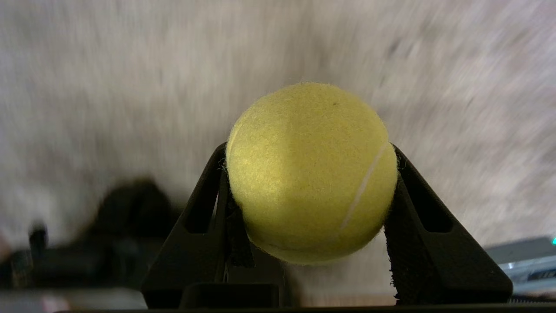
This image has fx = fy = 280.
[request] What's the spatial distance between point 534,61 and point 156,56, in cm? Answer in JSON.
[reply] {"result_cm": 51.8}
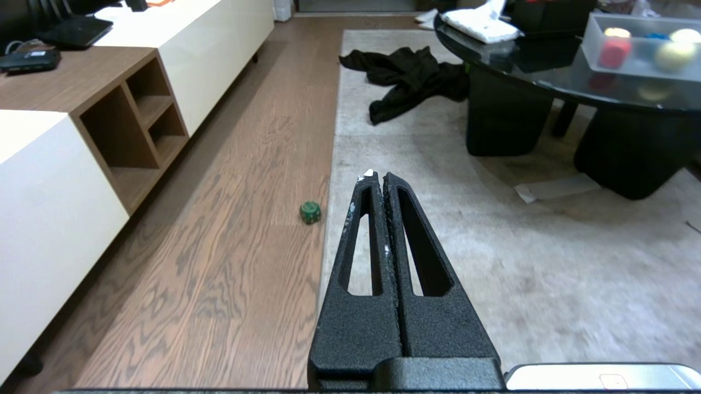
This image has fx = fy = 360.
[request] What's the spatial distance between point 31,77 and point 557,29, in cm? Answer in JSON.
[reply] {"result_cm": 126.2}
